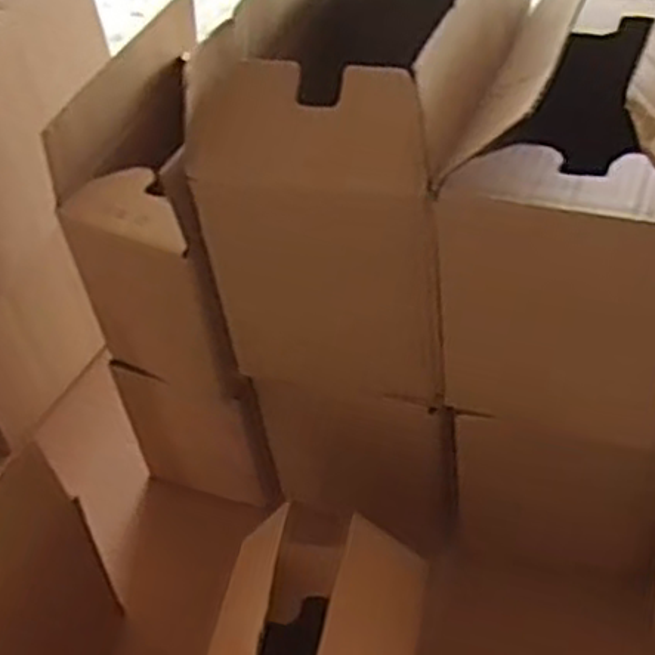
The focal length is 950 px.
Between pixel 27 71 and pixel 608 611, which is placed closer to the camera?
pixel 608 611

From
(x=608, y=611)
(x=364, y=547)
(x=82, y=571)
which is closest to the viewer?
(x=364, y=547)

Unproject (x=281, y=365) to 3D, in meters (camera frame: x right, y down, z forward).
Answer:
(-0.029, 0.024, 0.602)

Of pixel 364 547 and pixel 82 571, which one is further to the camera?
pixel 82 571

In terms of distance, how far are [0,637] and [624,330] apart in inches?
15.23

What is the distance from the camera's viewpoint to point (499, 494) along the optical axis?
0.58 m

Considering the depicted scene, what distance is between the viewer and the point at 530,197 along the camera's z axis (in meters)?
0.46

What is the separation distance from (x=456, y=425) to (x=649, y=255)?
0.590 ft

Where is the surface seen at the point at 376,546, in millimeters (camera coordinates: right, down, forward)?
(25, 114, 496)

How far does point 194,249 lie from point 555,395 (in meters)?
0.22

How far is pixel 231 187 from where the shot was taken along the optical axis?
51.2cm

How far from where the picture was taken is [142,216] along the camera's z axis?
57.1cm

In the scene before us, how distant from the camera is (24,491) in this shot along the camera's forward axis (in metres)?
0.55

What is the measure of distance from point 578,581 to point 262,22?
373 mm

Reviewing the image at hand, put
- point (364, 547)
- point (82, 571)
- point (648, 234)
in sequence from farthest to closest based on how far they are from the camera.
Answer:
point (82, 571)
point (364, 547)
point (648, 234)

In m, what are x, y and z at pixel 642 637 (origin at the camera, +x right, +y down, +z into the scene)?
(0.182, 0.179, 0.546)

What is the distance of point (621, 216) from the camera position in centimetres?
43.6

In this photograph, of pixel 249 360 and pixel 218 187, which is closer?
pixel 218 187

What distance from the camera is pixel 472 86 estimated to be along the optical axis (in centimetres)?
50.4

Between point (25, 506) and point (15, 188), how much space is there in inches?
9.63

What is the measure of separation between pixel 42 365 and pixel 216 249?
1.061 feet

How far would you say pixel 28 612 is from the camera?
0.57 metres

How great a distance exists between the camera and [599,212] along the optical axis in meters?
0.44
